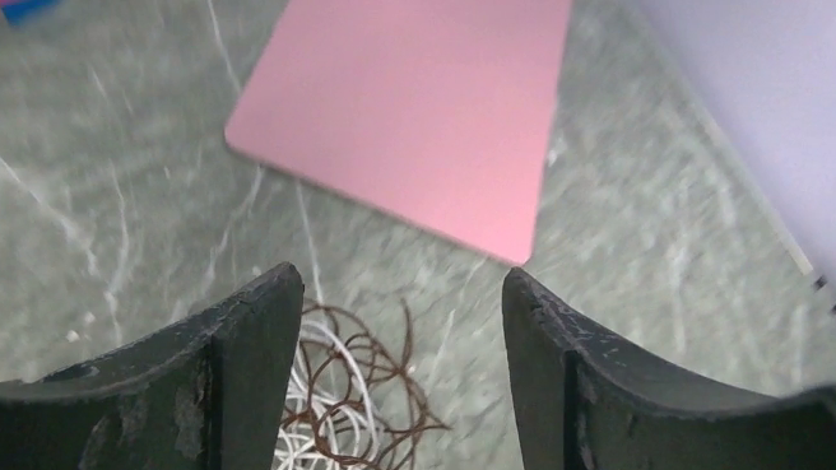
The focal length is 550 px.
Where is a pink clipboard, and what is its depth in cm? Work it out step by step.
Pixel: (395, 106)
Edges: (286, 11), (551, 117)
Size in pixels = √((551 − 286)² + (117 − 11)²) = 285 px
Physical size ≈ 21.7 cm
Distance = focal length × physical size ÷ size in pixels = 550 × 21.7 ÷ 285 = 41.9 cm
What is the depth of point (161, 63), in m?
0.332
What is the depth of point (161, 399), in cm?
7.0
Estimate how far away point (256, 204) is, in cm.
32.7
